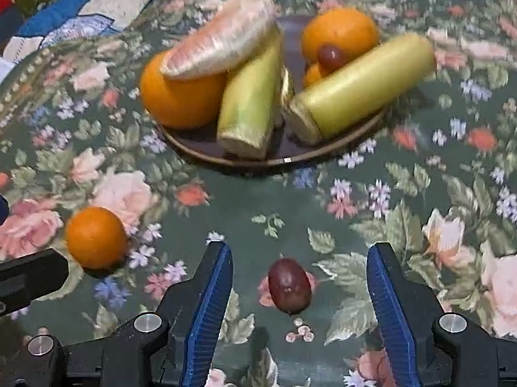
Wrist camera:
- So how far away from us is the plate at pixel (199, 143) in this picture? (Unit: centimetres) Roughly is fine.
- 26 centimetres
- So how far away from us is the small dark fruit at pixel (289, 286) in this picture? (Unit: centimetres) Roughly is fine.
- 17 centimetres
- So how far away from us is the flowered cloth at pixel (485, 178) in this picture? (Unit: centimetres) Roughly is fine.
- 23 centimetres
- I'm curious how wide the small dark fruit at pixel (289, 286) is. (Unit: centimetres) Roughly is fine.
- 2 centimetres
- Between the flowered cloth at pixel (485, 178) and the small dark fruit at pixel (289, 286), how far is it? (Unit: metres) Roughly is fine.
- 0.15 metres
